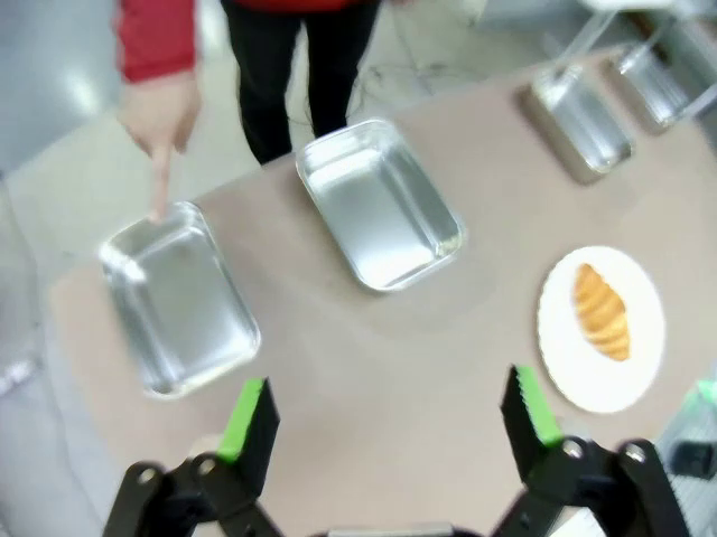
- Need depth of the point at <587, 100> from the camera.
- I'd say 546 mm.
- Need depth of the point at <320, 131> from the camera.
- I'd say 1314 mm.
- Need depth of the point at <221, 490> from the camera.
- I'd say 85 mm.
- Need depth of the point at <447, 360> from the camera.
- I'd say 444 mm.
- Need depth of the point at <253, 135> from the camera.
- I'd say 1187 mm.
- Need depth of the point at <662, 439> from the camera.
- I'd say 605 mm.
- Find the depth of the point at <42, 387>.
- About 1123 mm.
